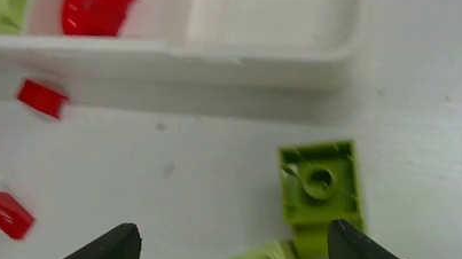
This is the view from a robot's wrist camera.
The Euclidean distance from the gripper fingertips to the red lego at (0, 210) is 20 cm.
